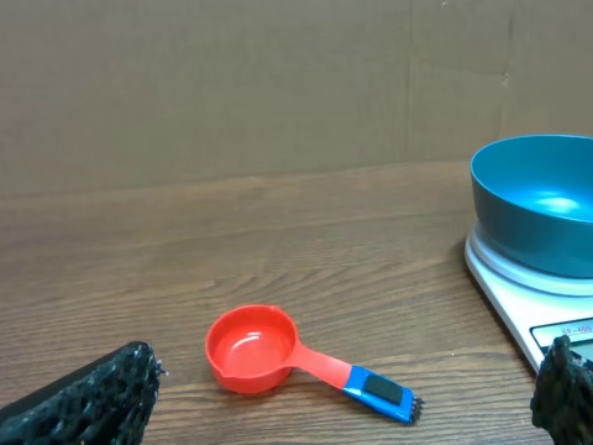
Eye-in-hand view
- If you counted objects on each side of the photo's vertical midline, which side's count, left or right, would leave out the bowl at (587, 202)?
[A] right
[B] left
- B
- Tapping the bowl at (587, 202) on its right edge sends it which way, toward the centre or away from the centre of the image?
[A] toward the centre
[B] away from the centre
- A
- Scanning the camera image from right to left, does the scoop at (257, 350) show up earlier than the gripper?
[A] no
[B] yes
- A
